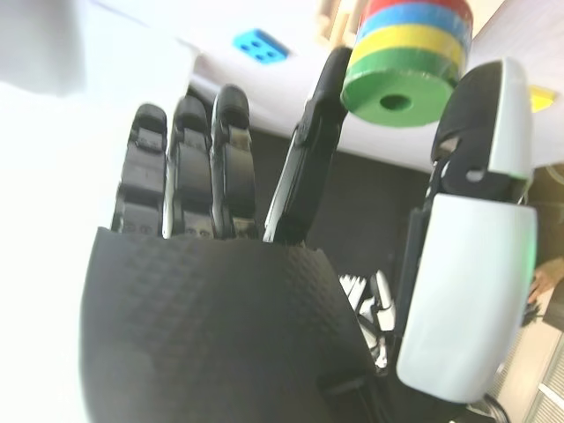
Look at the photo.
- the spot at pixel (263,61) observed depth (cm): 30.0
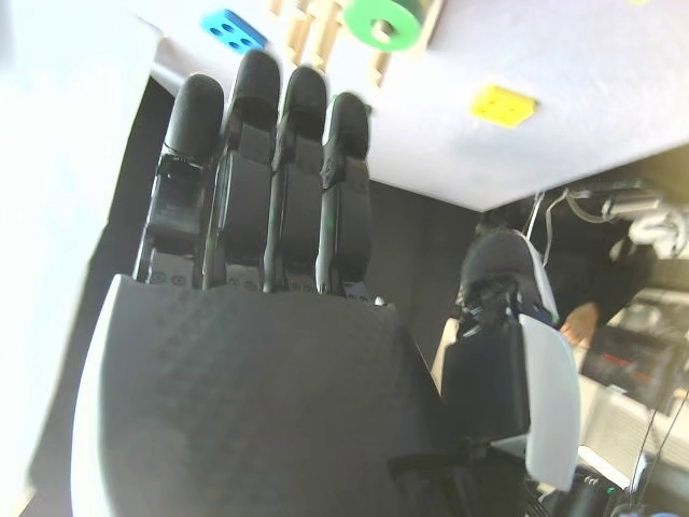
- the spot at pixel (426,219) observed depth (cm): 105.2
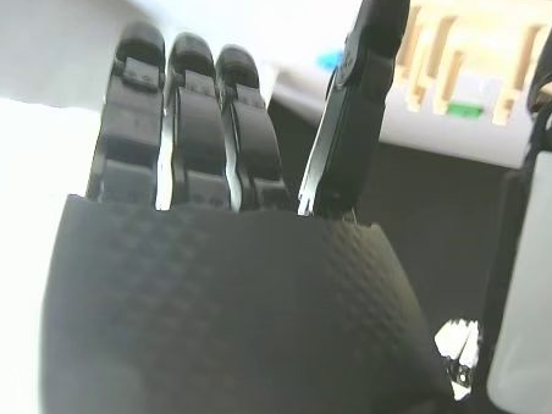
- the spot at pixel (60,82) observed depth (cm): 38.3
